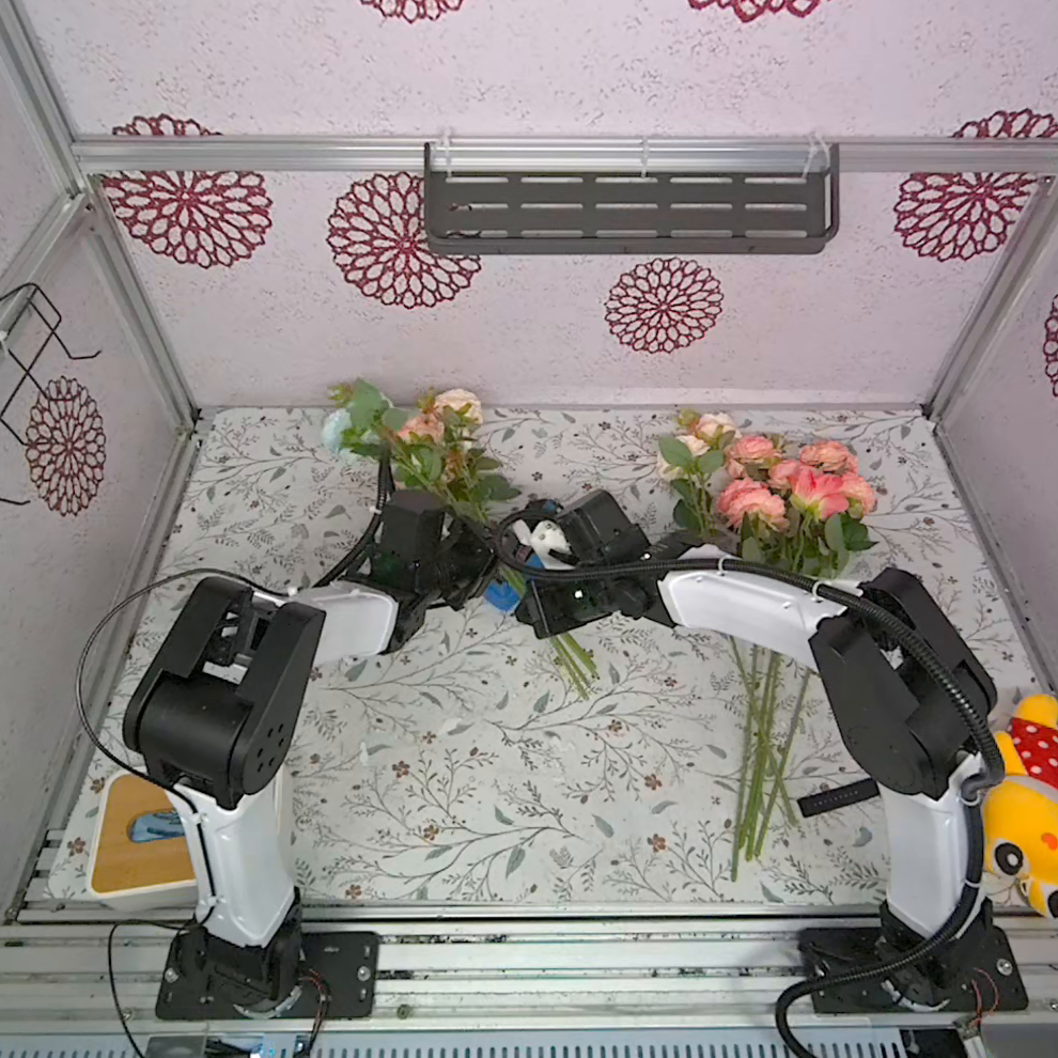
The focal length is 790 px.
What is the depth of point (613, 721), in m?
0.918
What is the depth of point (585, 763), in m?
0.887
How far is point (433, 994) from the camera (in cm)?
74.6
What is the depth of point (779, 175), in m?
0.986
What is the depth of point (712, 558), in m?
0.684
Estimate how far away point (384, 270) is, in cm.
109.4
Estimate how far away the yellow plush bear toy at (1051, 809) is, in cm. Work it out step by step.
Opposite edges: (1051, 700), (1051, 918)
Actual span ~ 21.5 cm
Span in pixels = 918 - 700 = 218 px
Distance from the camera = focal length * actual span / span in pixels = 790 * 21.5 / 218 = 77.9 cm
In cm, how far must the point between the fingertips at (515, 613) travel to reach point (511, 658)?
6.6
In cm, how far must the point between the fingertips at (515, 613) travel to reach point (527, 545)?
10.2
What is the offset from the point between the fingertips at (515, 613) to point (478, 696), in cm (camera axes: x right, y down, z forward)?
-4.4, 9.7, -0.3
